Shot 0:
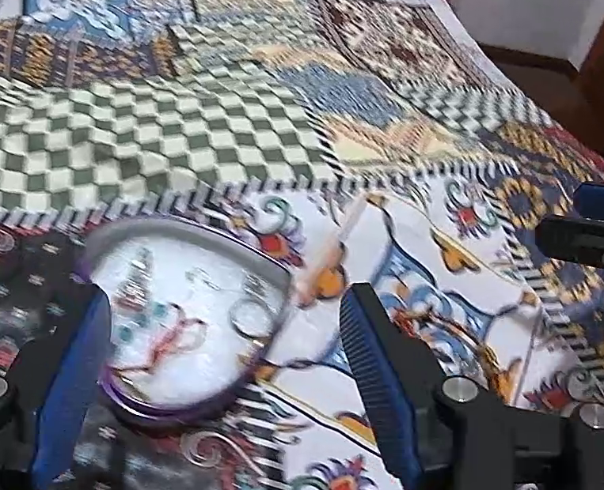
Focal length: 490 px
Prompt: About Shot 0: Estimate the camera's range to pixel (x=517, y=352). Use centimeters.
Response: 27.6

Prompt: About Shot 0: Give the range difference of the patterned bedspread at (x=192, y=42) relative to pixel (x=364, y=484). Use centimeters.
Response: 26.7

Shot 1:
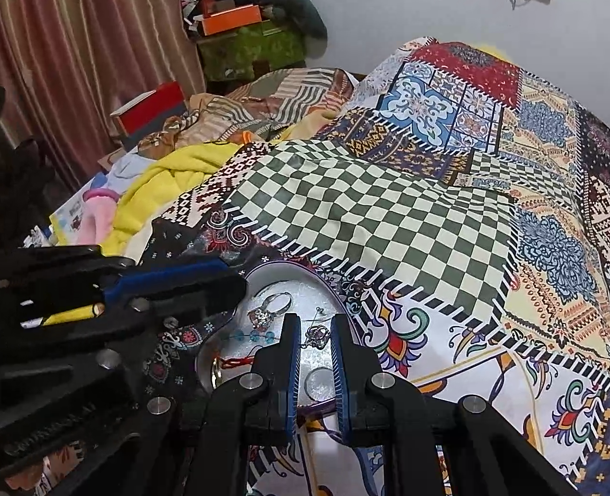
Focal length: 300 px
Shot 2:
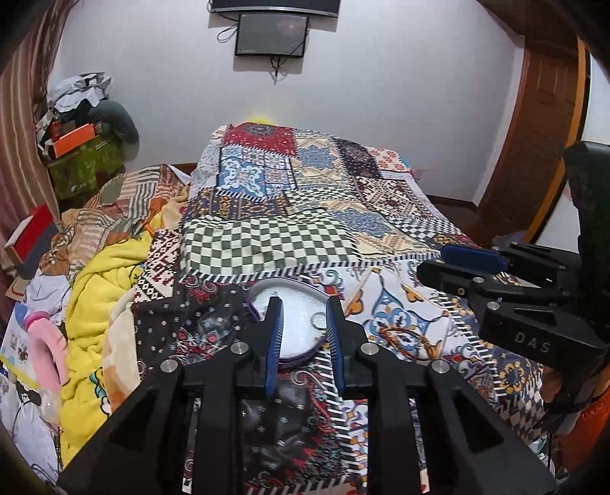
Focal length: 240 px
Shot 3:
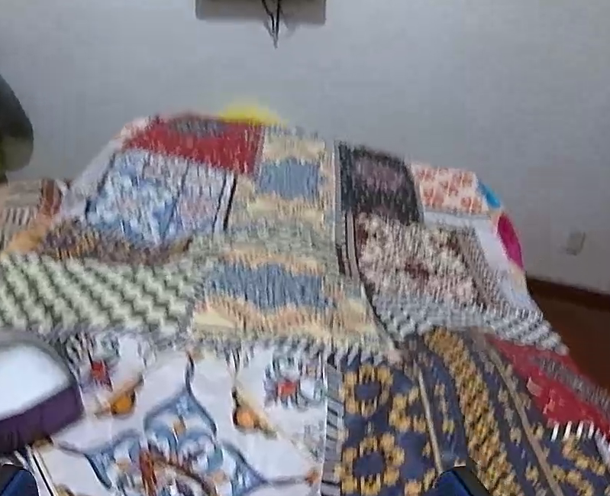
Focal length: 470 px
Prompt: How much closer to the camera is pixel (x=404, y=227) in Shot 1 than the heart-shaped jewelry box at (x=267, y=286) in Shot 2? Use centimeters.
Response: 4.5

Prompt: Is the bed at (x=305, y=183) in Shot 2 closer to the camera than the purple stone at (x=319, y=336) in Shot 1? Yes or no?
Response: no

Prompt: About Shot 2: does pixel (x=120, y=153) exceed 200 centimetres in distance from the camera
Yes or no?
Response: no

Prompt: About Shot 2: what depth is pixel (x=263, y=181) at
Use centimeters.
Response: 60.3

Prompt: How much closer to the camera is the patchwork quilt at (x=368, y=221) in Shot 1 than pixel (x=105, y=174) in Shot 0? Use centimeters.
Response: 4.0

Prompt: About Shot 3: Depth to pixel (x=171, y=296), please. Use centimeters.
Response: 38.4

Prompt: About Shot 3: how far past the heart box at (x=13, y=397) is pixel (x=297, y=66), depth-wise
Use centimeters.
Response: 121.1

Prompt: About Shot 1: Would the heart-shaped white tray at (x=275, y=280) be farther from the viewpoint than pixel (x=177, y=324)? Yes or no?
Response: yes

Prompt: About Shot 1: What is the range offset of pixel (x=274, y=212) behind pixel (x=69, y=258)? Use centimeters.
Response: 15.3

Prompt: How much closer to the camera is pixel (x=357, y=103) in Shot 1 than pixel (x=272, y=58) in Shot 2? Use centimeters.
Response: 55.9

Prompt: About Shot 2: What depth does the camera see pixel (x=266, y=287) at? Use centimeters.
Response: 25.8

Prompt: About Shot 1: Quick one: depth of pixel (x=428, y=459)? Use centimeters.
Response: 4.7

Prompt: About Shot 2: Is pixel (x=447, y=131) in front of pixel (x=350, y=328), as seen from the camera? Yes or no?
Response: no

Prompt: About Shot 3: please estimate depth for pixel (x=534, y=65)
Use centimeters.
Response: 137.6

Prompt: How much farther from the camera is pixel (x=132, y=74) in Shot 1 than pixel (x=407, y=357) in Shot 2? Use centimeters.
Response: 99.5

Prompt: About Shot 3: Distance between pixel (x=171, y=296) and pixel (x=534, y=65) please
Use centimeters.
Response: 149.6

